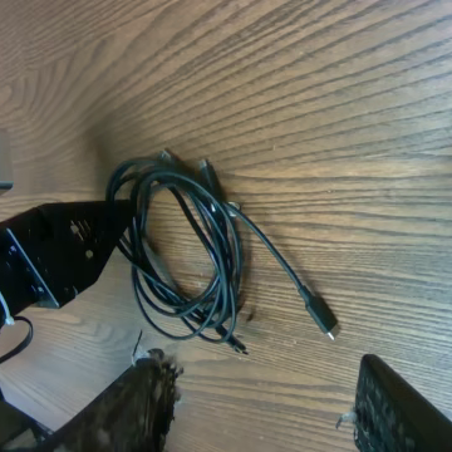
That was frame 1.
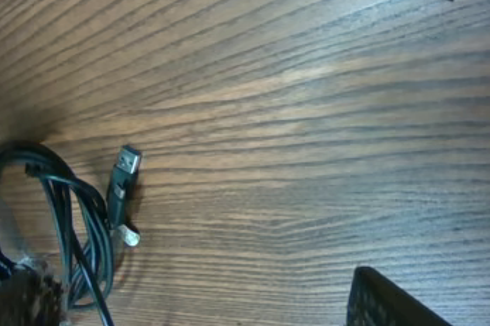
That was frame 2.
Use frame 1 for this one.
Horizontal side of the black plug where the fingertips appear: left
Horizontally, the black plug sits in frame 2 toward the left.
